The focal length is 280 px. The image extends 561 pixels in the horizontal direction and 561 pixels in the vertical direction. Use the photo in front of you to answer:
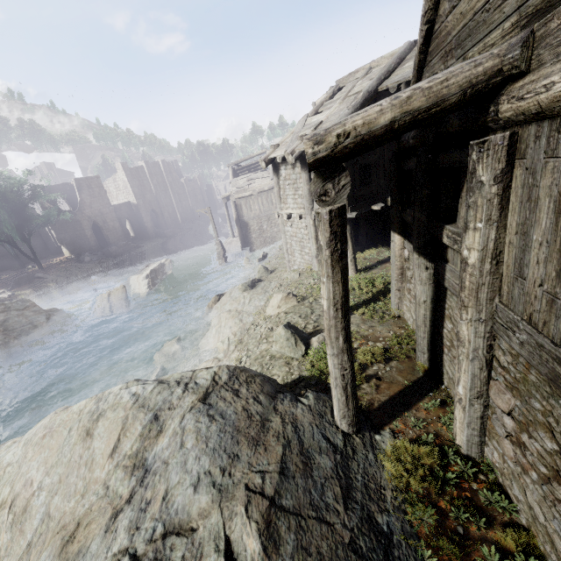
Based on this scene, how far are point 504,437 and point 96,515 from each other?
5.31 meters

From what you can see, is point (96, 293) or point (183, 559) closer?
point (183, 559)

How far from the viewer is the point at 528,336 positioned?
307cm

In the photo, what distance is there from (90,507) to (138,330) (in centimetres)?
1622

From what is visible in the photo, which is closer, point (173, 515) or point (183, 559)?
point (183, 559)

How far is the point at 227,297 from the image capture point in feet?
51.6

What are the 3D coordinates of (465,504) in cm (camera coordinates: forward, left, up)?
(401, -265, -320)

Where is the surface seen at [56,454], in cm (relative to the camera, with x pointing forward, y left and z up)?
(426, 340, -264)

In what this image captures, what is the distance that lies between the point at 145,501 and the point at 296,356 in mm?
4957

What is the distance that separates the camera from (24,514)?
12.1 ft

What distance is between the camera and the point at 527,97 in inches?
105

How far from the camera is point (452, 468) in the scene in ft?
14.3

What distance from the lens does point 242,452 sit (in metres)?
4.12

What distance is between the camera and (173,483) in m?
3.71

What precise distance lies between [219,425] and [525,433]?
13.4 feet

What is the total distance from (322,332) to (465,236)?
5773 mm

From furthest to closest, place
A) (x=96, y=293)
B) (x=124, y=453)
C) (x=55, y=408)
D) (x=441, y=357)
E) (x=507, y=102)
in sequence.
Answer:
(x=96, y=293)
(x=55, y=408)
(x=441, y=357)
(x=124, y=453)
(x=507, y=102)

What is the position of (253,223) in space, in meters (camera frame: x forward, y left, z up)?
(30.58, 2.91, 6.16)

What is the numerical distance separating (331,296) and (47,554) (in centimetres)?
461

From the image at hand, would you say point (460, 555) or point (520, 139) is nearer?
point (520, 139)

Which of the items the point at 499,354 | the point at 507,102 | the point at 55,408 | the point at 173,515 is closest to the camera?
the point at 507,102

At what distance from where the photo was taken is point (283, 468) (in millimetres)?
4035

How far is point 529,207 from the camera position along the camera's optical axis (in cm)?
292
